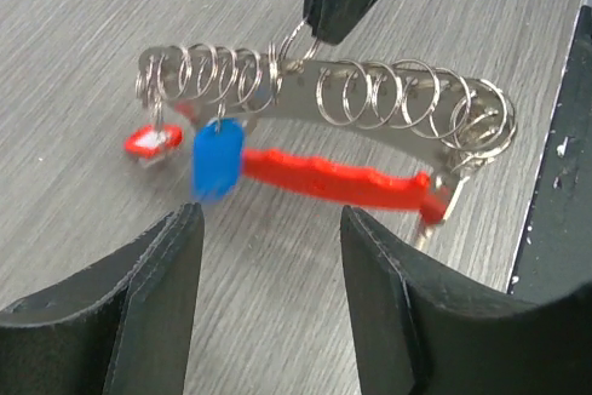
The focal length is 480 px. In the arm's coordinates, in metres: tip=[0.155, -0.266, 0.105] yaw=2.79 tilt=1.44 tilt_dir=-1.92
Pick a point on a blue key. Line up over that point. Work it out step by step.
Blue key: at (217, 149)
Going straight down, the gripper lands at: (268, 299)
Offset right in the picture ≈ -0.023 m
Offset up in the picture ≈ 0.048 m
Picture right, in the arm's axes = (cos(yaw), sin(yaw)) = (cos(2.79), sin(2.79)) = (-0.939, 0.344)
Picture up, in the arm's axes = (-sin(yaw), cos(yaw)) = (-0.344, -0.939)
Move = offset right × picture right + offset up × picture up = -0.023 × (-0.939, 0.344) + 0.048 × (-0.344, -0.939) = (0.005, -0.053) m
Goal = tip + move = (0.155, -0.266) + (0.005, -0.053) = (0.160, -0.319) m
Length of the move = √(0.005² + (-0.053)²) = 0.053 m
Lined up before the move (within 0.02 m)? 0.053 ≥ 0.02, so no
